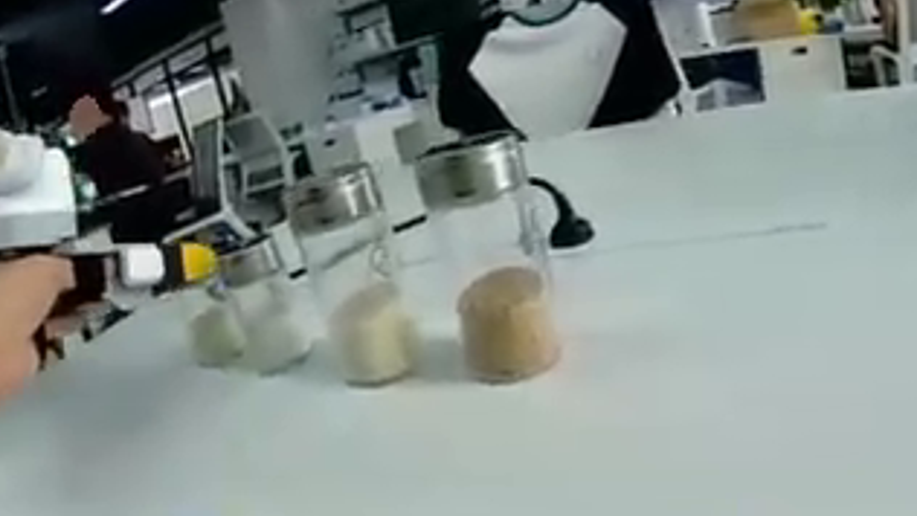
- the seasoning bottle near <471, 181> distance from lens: 11.5 in
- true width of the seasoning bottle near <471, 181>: 2.1 in
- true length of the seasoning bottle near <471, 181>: 5.0 in
